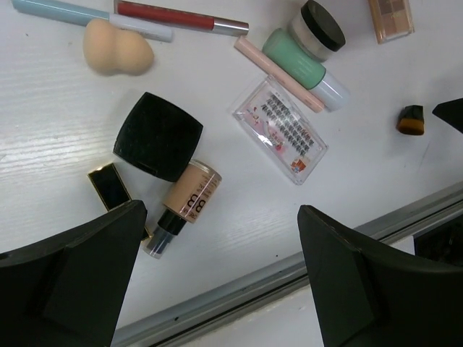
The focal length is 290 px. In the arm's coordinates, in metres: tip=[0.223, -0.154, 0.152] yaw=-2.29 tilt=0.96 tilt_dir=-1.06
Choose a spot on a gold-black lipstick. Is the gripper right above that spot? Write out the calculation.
Gold-black lipstick: at (110, 187)
Spot straight below the gripper: (167, 193)
Error right in the picture ≈ -0.049 m
Error up in the picture ≈ 0.006 m
Picture right, in the arm's axes = (cos(yaw), sin(yaw)) = (cos(-2.29), sin(-2.29)) = (-0.659, -0.752)
Picture up, in the arm's axes = (-sin(yaw), cos(yaw)) = (0.752, -0.659)
Move = error right * picture right + error up * picture up = -0.049 * (-0.659, -0.752) + 0.006 * (0.752, -0.659) = (0.037, 0.033) m
Goal = tip + move = (0.223, -0.154) + (0.037, 0.033) = (0.260, -0.121) m
Distance to move = sqrt(0.037^2 + 0.033^2) = 0.050 m
Lined up (within 0.02 m)? 0.050 >= 0.02, so no
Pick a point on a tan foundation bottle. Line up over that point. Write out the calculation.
Tan foundation bottle: at (189, 199)
Spot straight below the gripper: (167, 193)
Error right in the picture ≈ 0.016 m
Error up in the picture ≈ -0.005 m
Picture right, in the arm's axes = (cos(yaw), sin(yaw)) = (cos(-2.29), sin(-2.29)) = (-0.659, -0.752)
Picture up, in the arm's axes = (-sin(yaw), cos(yaw)) = (0.752, -0.659)
Move = error right * picture right + error up * picture up = 0.016 * (-0.659, -0.752) + (-0.005) * (0.752, -0.659) = (-0.014, -0.009) m
Goal = tip + move = (0.223, -0.154) + (-0.014, -0.009) = (0.209, -0.163) m
Distance to move = sqrt((-0.014)^2 + (-0.009)^2) = 0.017 m
Lined up before moving (within 0.02 m)? 0.017 < 0.02, so yes
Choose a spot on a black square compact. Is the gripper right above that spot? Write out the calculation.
Black square compact: at (158, 136)
Spot straight below the gripper: (167, 193)
Error right in the picture ≈ -0.010 m
Error up in the picture ≈ 0.052 m
Picture right, in the arm's axes = (cos(yaw), sin(yaw)) = (cos(-2.29), sin(-2.29)) = (-0.659, -0.752)
Picture up, in the arm's axes = (-sin(yaw), cos(yaw)) = (0.752, -0.659)
Move = error right * picture right + error up * picture up = -0.010 * (-0.659, -0.752) + 0.052 * (0.752, -0.659) = (0.046, -0.027) m
Goal = tip + move = (0.223, -0.154) + (0.046, -0.027) = (0.269, -0.181) m
Distance to move = sqrt(0.046^2 + (-0.027)^2) = 0.053 m
Lined up (within 0.02 m)? 0.053 >= 0.02, so no
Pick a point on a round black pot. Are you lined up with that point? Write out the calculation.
Round black pot: at (318, 26)
Spot straight below the gripper: (167, 193)
Error right in the picture ≈ 0.145 m
Error up in the picture ≈ 0.171 m
Picture right, in the arm's axes = (cos(yaw), sin(yaw)) = (cos(-2.29), sin(-2.29)) = (-0.659, -0.752)
Picture up, in the arm's axes = (-sin(yaw), cos(yaw)) = (0.752, -0.659)
Move = error right * picture right + error up * picture up = 0.145 * (-0.659, -0.752) + 0.171 * (0.752, -0.659) = (0.033, -0.222) m
Goal = tip + move = (0.223, -0.154) + (0.033, -0.222) = (0.256, -0.376) m
Distance to move = sqrt(0.033^2 + (-0.222)^2) = 0.224 m
Lined up (within 0.02 m)? 0.224 >= 0.02, so no
